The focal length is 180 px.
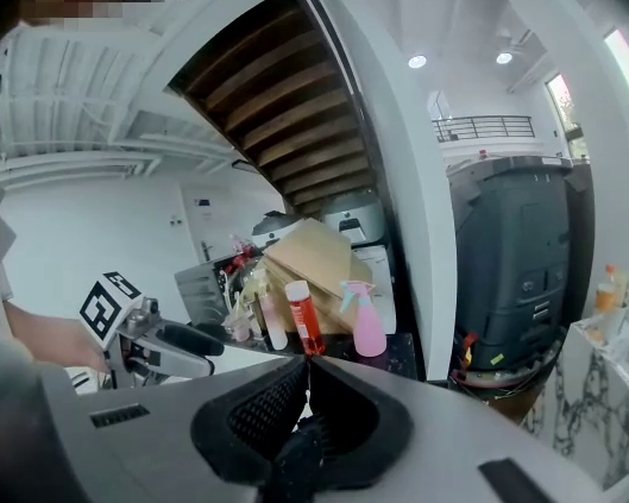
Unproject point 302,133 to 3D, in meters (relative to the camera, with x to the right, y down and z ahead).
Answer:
(-0.119, -1.237, 1.706)

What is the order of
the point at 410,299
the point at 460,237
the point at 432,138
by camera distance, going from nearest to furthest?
the point at 432,138, the point at 460,237, the point at 410,299

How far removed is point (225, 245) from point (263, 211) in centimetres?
126.9

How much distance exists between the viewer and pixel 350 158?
200.7 centimetres

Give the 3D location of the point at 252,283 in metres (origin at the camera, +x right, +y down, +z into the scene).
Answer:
(-0.211, 0.108, 0.584)

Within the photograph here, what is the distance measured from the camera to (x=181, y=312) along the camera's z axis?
1.979 meters

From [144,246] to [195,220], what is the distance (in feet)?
2.808

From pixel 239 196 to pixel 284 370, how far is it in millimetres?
3630

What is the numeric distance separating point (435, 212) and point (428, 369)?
69.2cm

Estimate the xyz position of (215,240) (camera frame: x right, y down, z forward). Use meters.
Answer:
(-1.593, -0.188, 2.677)

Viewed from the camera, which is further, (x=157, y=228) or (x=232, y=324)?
(x=157, y=228)

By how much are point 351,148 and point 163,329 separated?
212.3 centimetres

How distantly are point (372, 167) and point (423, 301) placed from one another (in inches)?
69.69

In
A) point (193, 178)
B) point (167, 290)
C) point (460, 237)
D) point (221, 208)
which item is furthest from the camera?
point (221, 208)

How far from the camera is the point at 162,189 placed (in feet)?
6.445

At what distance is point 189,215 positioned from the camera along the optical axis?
2322 mm

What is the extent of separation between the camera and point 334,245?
0.758m

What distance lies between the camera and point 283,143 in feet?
5.863

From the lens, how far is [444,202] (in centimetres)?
52.3

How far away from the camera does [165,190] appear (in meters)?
2.011

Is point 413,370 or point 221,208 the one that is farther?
point 221,208

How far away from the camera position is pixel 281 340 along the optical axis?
52.0cm

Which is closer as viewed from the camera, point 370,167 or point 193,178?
point 370,167
